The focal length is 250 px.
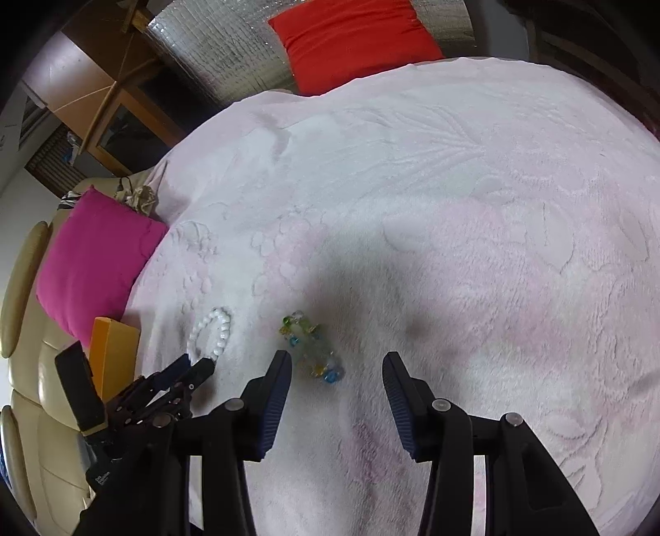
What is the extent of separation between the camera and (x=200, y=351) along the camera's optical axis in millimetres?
248

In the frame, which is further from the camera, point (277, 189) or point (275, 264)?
point (277, 189)

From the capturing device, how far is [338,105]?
0.349 m

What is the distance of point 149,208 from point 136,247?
5.69 inches

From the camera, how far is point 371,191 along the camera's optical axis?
0.215 meters

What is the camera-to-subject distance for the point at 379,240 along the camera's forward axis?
0.632 ft

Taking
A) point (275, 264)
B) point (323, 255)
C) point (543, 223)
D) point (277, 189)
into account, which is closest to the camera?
point (543, 223)

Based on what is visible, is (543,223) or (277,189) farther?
(277,189)

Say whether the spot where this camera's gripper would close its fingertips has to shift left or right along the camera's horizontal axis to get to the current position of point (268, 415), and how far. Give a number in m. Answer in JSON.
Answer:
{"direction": "left", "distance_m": 0.024}

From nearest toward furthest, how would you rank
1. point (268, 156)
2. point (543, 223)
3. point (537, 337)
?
point (537, 337), point (543, 223), point (268, 156)

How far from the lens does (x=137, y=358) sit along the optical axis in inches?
12.56

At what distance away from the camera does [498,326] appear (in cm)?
13.1

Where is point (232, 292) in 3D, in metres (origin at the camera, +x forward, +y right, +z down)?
(0.259, -0.110, 0.003)

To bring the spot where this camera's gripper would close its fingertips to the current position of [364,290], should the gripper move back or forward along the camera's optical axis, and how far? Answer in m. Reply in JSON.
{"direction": "forward", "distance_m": 0.054}

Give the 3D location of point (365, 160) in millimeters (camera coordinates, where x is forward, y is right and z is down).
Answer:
(245, 33, -138)

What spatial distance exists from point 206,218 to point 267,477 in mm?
383

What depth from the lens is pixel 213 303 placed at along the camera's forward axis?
27.0 cm

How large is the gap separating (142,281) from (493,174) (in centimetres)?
61.1

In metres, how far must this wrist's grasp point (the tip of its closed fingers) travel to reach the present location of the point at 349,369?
0.040

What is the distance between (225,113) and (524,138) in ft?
2.050

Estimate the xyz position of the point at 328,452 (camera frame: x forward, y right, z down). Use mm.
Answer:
(146, -4, 109)

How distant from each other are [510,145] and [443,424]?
253 mm

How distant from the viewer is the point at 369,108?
0.986ft

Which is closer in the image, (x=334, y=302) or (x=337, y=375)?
(x=337, y=375)

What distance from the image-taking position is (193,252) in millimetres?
330

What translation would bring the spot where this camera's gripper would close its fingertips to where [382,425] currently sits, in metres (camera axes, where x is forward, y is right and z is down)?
(0.010, 0.029, 0.047)

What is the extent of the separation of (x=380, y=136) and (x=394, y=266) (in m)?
0.179
